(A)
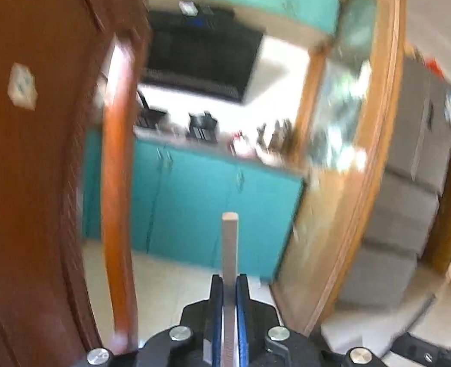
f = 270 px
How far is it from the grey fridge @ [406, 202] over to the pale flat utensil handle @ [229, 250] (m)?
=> 1.86 m
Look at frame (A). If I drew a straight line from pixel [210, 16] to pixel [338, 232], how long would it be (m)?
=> 1.61 m
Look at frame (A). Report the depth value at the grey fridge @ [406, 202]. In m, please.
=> 1.51 m
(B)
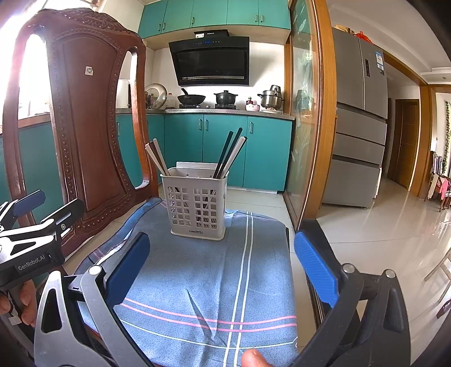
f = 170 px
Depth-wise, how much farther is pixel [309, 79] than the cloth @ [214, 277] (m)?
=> 0.72 m
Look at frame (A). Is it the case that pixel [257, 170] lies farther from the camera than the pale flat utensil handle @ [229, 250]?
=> yep
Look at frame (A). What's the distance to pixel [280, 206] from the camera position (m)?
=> 1.62 m
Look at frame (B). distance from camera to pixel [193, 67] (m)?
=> 1.69 m
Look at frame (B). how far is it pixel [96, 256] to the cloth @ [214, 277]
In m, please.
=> 0.28 m
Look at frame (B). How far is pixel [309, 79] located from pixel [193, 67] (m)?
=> 1.34 m
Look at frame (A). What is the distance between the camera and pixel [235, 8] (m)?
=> 1.57 m
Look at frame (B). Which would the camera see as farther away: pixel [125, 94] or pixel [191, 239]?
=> pixel [125, 94]
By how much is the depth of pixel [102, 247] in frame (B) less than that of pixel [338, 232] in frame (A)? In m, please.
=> 0.75 m
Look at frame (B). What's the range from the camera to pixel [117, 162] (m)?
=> 0.35 m
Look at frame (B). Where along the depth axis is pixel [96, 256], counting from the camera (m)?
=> 0.30 m
